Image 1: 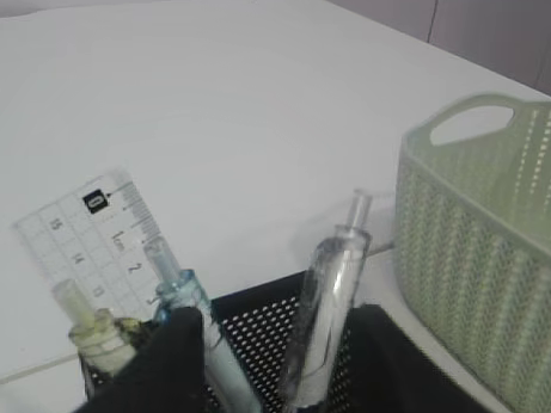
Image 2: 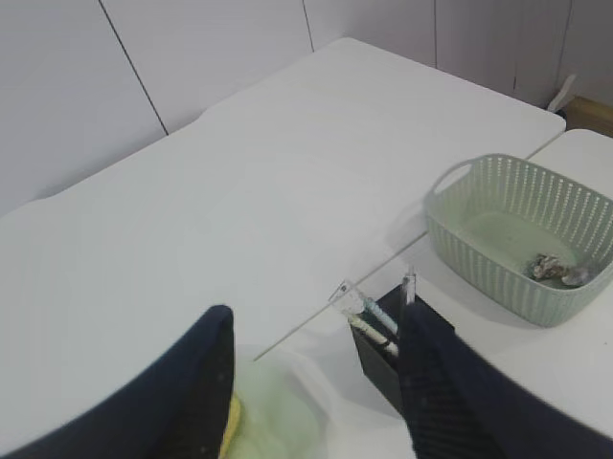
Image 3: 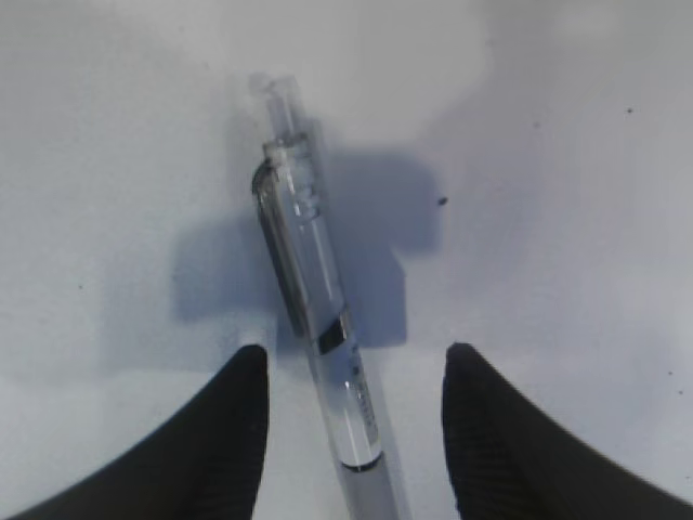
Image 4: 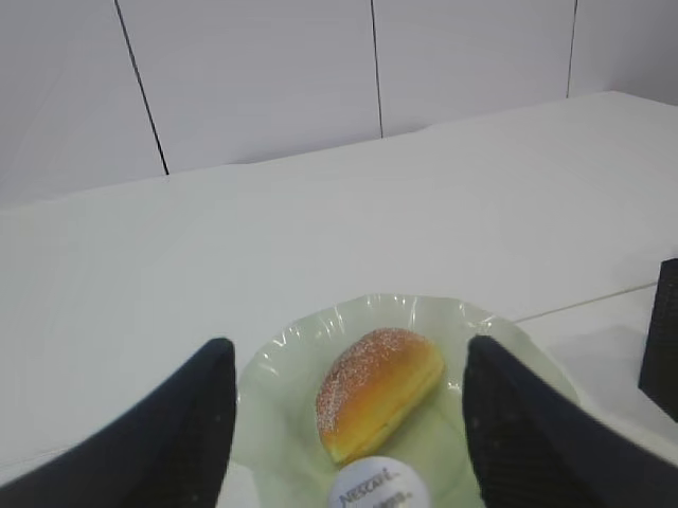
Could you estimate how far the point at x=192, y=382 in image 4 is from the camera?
0.095 m
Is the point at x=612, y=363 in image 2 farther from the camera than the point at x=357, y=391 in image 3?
yes
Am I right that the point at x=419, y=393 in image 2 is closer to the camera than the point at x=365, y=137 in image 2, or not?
yes
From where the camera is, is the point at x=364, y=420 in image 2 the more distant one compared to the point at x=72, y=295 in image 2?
no
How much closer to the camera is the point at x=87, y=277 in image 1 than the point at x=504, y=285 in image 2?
0.374 m
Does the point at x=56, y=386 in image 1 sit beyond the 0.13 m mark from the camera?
yes
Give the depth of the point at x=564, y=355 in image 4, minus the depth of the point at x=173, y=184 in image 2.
-0.440 m
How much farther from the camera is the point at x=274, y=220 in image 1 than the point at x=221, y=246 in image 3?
0.259 m
